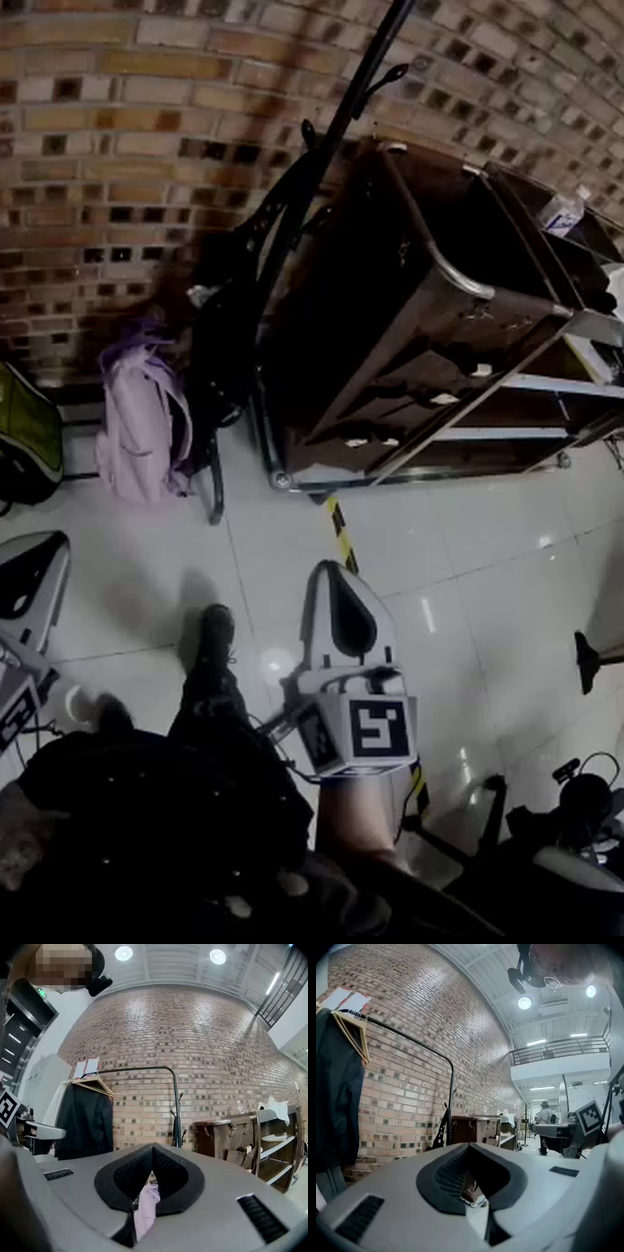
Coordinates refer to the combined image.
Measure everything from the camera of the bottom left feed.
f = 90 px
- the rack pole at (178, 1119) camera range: 66.3 centimeters
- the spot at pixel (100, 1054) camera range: 120.5 centimeters
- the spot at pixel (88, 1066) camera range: 116.6 centimeters
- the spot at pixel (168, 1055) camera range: 108.8 centimeters
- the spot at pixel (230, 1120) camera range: 42.3 centimeters
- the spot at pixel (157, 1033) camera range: 121.3 centimeters
